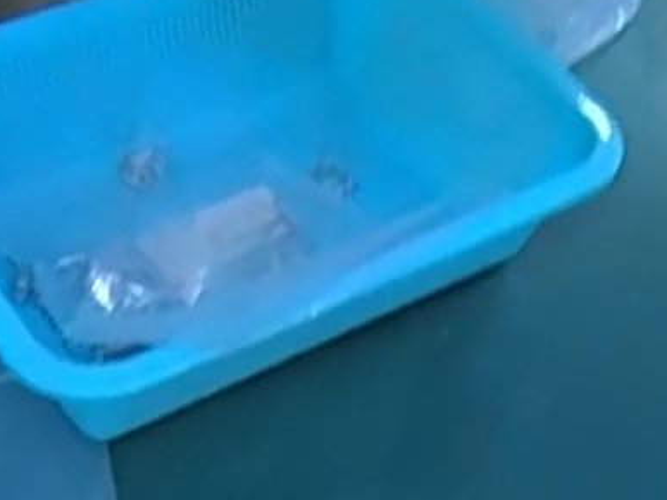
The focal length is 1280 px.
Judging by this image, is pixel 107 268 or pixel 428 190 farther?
pixel 428 190

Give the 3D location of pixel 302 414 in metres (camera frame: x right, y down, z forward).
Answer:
(-0.012, 0.064, 0.492)

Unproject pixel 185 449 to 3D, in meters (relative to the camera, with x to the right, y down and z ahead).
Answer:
(-0.056, 0.075, 0.480)

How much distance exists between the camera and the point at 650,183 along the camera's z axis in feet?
2.03

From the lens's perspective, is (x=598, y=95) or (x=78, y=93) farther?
(x=598, y=95)

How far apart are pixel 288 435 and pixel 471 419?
74 millimetres

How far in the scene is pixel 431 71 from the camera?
58.0 cm

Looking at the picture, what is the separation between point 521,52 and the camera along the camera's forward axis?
0.58 metres

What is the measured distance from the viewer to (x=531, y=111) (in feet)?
1.88

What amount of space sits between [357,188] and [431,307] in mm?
69

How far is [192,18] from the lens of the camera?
0.58m

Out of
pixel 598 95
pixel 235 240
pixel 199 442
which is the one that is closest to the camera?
pixel 199 442

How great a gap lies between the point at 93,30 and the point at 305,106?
3.95 inches

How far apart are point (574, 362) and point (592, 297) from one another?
4.0 centimetres

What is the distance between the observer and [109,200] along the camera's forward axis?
0.55 m

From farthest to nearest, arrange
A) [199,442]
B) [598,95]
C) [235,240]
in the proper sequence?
[598,95]
[235,240]
[199,442]

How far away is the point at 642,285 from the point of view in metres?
0.58

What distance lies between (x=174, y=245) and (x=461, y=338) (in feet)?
0.41

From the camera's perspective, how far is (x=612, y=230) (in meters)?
0.60

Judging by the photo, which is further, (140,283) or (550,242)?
(550,242)

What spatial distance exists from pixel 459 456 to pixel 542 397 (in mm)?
53

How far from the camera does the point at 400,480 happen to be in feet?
1.57

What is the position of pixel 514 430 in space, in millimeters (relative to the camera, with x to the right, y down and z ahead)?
(71, 71, 509)
